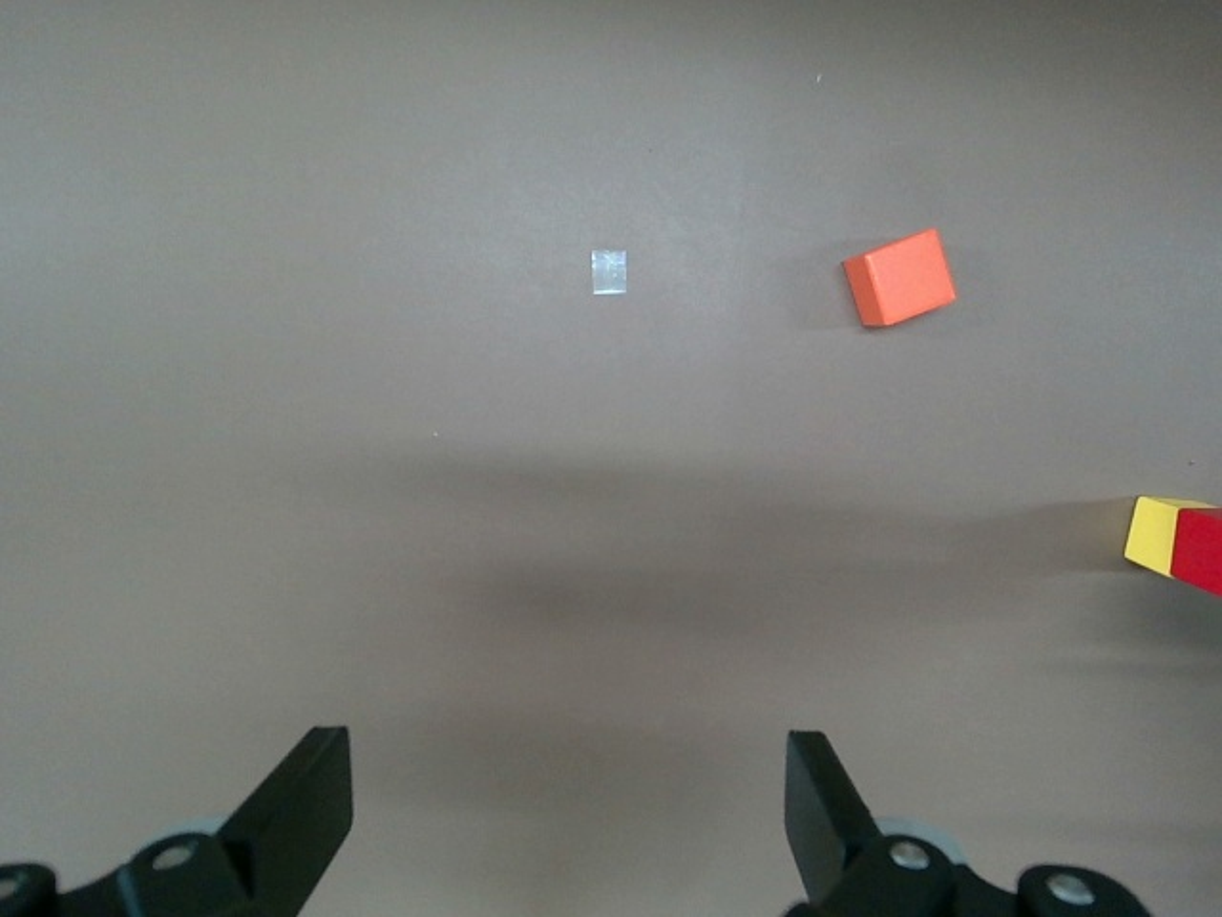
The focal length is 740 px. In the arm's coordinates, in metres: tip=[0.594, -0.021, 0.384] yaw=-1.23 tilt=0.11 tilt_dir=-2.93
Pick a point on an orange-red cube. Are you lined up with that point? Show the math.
Orange-red cube: at (900, 277)
Going straight down, the gripper lands at: (610, 445)
Offset right in the picture ≈ 0.193 m
Offset up in the picture ≈ 0.115 m
Picture right, in the arm's axes = (cos(yaw), sin(yaw)) = (cos(-1.23), sin(-1.23)) = (0.334, -0.942)
Picture up, in the arm's axes = (-sin(yaw), cos(yaw)) = (0.942, 0.334)
Move = offset right · picture right + offset up · picture up = 0.193 · (0.334, -0.942) + 0.115 · (0.942, 0.334) = (0.173, -0.143) m
New position = tip + move = (0.594, -0.021) + (0.173, -0.143) = (0.767, -0.164) m
Distance to move = √(0.173² + (-0.143)²) = 0.224 m
Lined up (within 0.02 m)? 0.224 ≥ 0.02, so no
